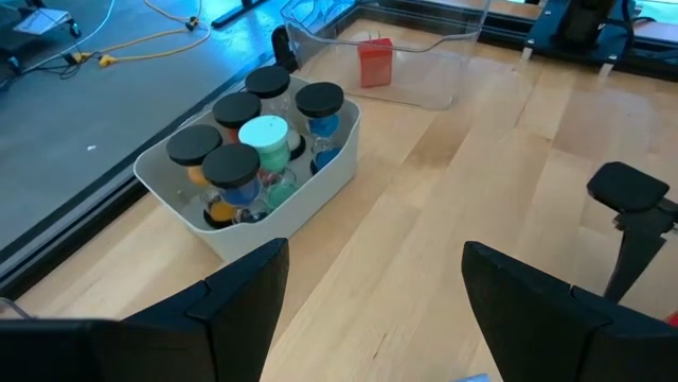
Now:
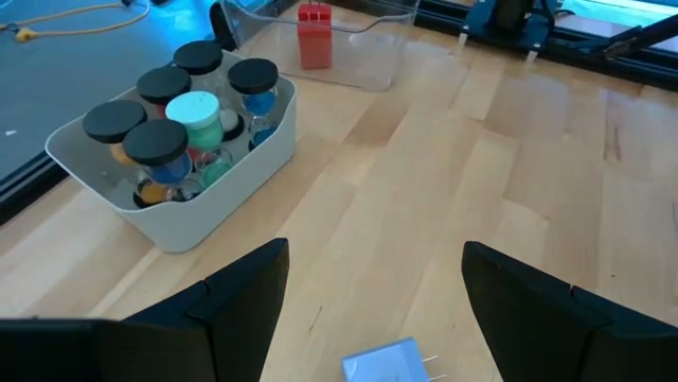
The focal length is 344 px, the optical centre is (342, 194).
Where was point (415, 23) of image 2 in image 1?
[478, 40]
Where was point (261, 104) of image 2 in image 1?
[325, 127]
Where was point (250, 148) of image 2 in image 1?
[312, 168]
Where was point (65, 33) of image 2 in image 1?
[138, 57]
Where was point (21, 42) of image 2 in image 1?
[103, 68]
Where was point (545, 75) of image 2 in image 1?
[622, 89]
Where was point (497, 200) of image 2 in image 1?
[572, 225]
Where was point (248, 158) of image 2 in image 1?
[313, 180]
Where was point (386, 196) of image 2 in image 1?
[450, 219]
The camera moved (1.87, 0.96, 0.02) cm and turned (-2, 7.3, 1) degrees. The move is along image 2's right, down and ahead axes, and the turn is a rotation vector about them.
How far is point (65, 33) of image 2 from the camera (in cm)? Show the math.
In image 1: (138, 57)
Lens distortion: small
With the camera's turn undone = (138, 57) rotated by (2, -7.3, -1) degrees = (67, 34)
Parallax in x = 67 - 65 = 2 px, too small to triangulate
Depth ~ 218.3 cm
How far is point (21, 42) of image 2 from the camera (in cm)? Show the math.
In image 1: (103, 68)
Lens distortion: small
With the camera's turn undone = (103, 68) rotated by (2, -7.3, -1) degrees = (24, 45)
Parallax in x = 24 - 21 = 3 px, too small to triangulate
Depth ~ 209.2 cm
